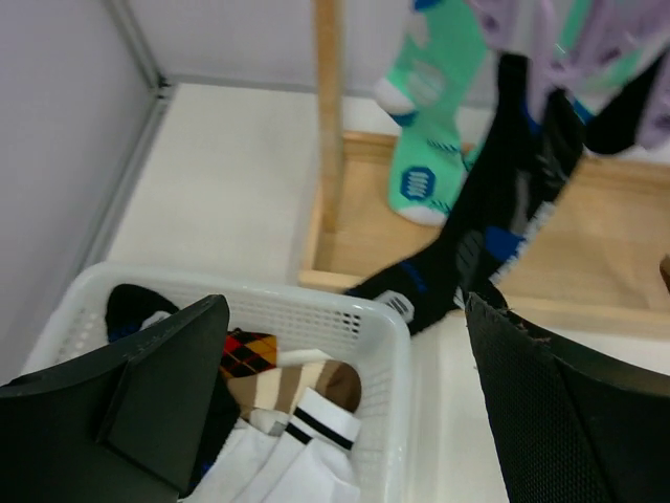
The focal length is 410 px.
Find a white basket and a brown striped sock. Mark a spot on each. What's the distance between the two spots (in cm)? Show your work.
White basket: pixel (363, 334), depth ≈ 43.5 cm
Brown striped sock: pixel (277, 388), depth ≈ 43.5 cm
Offset in the image plane ≈ 10.8 cm
Depth offset = 43.5 − 43.5 = 0.0 cm
Total distance = √(offset in the image plane² + depth offset²) = √(10.8² + 0.0²) = 10.8 cm
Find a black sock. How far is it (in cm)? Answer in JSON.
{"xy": [612, 128], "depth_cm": 51.2}
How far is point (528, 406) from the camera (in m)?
0.097
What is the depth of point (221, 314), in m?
0.144
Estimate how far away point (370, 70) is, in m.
0.661
